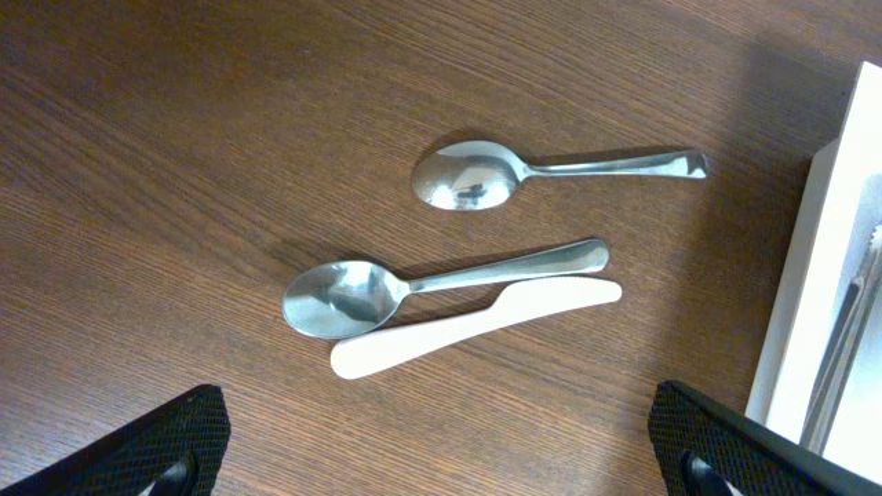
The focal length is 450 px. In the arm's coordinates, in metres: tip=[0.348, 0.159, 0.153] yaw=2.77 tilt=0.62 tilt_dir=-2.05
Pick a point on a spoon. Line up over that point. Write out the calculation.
Spoon: at (470, 174)
Where the gripper would land: (418, 354)
Error right in the image ≈ 0.029 m
Error up in the image ≈ 0.106 m
Image right, in the arm's axes = (cos(yaw), sin(yaw)) = (cos(2.77), sin(2.77)) = (-0.932, 0.363)
Image up, in the arm's axes = (-sin(yaw), cos(yaw)) = (-0.363, -0.932)
Move = error right × image right + error up × image up = 0.029 × (-0.932, 0.363) + 0.106 × (-0.363, -0.932) = (-0.066, -0.088) m
Goal = tip + move = (0.348, 0.159) + (-0.066, -0.088) = (0.282, 0.071) m
Distance to move = √((-0.066)² + (-0.088)²) = 0.110 m
Lined up before the move (within 0.02 m)? 0.110 ≥ 0.02, so no
